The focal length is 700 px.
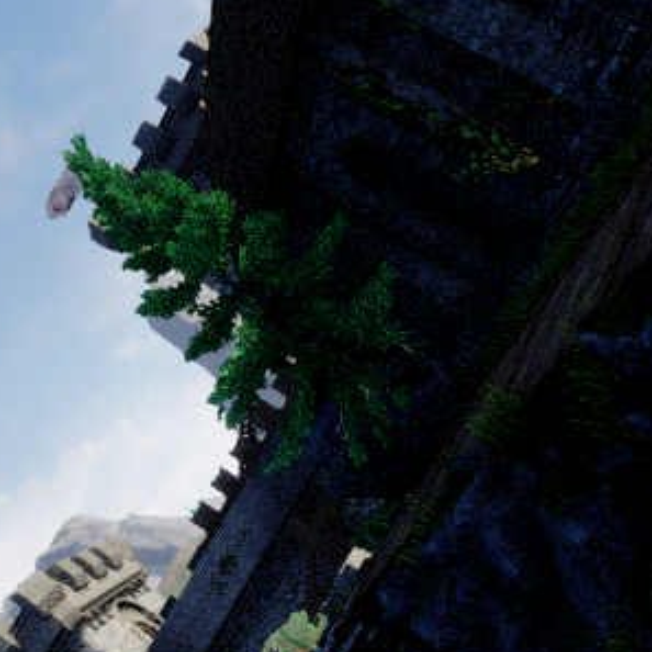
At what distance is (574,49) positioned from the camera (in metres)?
9.84

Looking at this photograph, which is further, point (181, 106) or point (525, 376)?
point (181, 106)

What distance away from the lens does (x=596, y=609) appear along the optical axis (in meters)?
5.68

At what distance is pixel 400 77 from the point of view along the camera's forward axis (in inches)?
464

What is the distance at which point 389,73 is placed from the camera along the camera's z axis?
1184 centimetres

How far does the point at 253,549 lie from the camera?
37159 mm

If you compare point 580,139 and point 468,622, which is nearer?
point 468,622

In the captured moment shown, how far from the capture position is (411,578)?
11321 mm

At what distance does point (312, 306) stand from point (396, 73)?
469 centimetres

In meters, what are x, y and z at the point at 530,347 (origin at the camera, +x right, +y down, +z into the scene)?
(2.61, 0.22, 8.98)

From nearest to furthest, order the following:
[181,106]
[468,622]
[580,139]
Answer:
[468,622]
[580,139]
[181,106]

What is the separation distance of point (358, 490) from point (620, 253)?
9804 millimetres

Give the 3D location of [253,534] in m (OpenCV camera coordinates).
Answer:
(-3.52, 10.04, 37.14)

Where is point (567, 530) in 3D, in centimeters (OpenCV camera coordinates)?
(178, 145, 536)

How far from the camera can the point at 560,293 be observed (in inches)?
354

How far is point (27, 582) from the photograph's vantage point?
1459 inches

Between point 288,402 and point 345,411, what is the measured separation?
24446mm

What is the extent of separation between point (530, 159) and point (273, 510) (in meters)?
28.6

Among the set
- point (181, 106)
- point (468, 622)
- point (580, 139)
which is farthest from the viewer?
point (181, 106)

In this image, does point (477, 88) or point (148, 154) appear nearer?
point (477, 88)

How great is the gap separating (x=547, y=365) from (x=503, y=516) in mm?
1470

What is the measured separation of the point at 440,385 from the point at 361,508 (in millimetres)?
25118

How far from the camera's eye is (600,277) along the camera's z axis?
689cm
